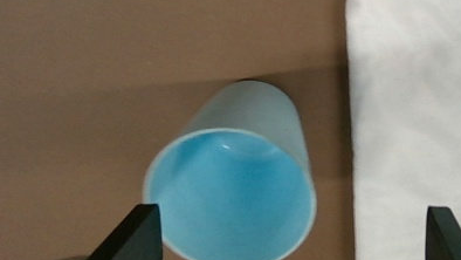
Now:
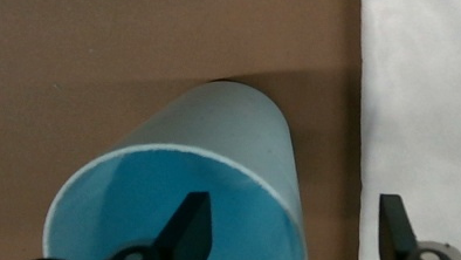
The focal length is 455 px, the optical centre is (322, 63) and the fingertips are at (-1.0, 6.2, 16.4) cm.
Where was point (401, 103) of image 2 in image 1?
[379, 91]
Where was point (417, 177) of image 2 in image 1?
[393, 144]
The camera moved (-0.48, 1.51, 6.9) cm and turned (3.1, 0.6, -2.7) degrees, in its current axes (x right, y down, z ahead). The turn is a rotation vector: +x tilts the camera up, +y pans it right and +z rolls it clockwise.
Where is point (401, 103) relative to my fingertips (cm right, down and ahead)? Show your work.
In image 1: (379, 91)
Lens distortion: small
Corrected for the turn = (379, 91) rotated by (-3.1, -0.6, 2.7) degrees = (372, 118)
Shift in x = 372 - 401 = -29 px
Pixels from centre = 372 - 322 = 50 px
Depth = (focal length · move right - pixels from centre · move ahead) / shift = (455 · (-0.48) - 50 · 6.9) / (-29) = (-218.4 - 345) / (-29) = -563.4 / (-29) = 19.4 cm
Right of the camera = (x - centre x) · depth / focal length = (401 - 322) · 19.4 / 455 = 3.4 cm
Down from the camera = (y - centre y) · depth / focal length = (103 - 63) · 19.4 / 455 = 1.7 cm
From the fingertips = (right, down, depth) - fingertips = (3.4, 1.7, 19.4) - (-1.0, 6.2, 16.4) = (4.4, -4.5, 3.0) cm
Between the fingers? no
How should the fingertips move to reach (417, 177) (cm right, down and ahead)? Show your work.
In image 1: (393, 144)
Lens distortion: small
Corrected for the turn = (393, 144) rotated by (-3.1, -0.6, 2.7) degrees = (384, 173)
Shift in x = 384 - 417 = -33 px
Pixels from centre = 384 - 322 = 62 px
Depth = (focal length · move right - pixels from centre · move ahead) / shift = (455 · (-0.48) - 62 · 6.9) / (-33) = (-218.4 - 427.8) / (-33) = -646.2 / (-33) = 19.6 cm
Right of the camera = (x - centre x) · depth / focal length = (417 - 322) · 19.6 / 455 = 4.1 cm
Down from the camera = (y - centre y) · depth / focal length = (177 - 63) · 19.6 / 455 = 4.9 cm
From the fingertips = (right, down, depth) - fingertips = (4.1, 4.9, 19.6) - (-1.0, 6.2, 16.4) = (5.1, -1.3, 3.2) cm
Between the fingers? no
